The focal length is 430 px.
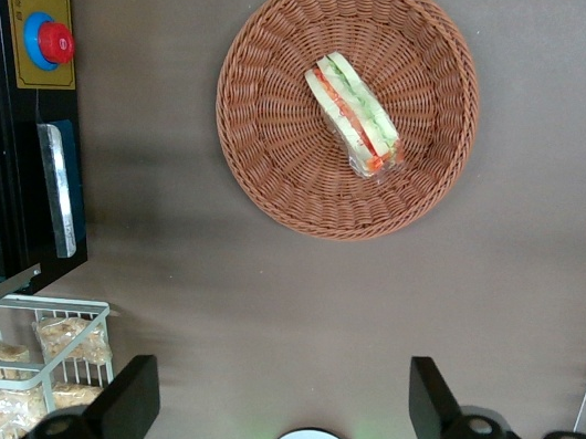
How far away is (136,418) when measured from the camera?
13.3 cm

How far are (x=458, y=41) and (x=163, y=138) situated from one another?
374 millimetres

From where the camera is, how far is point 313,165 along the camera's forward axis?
54.4cm

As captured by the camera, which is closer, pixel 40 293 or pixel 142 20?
pixel 142 20

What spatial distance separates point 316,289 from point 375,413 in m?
0.24

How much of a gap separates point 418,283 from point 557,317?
0.20 meters

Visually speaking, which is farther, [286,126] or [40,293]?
[40,293]

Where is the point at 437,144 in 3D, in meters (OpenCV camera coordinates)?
(0.173, -0.090, 0.504)

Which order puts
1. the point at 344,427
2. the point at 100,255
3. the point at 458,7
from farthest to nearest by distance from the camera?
the point at 344,427
the point at 100,255
the point at 458,7

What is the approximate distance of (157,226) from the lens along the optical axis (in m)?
0.61

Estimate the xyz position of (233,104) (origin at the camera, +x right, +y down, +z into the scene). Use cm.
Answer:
(-6.8, -13.4, 50.7)

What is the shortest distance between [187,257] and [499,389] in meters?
0.51

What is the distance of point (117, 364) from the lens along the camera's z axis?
704mm

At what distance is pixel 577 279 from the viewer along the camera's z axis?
0.56m

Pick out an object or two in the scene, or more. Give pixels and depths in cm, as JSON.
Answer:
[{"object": "basket", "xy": [272, 154], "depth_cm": 54.8}, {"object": "sandwich", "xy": [354, 116], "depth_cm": 43.8}]

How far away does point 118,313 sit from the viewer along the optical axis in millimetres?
669

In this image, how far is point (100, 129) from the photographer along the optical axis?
0.58m

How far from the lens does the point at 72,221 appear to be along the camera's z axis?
52.3 centimetres
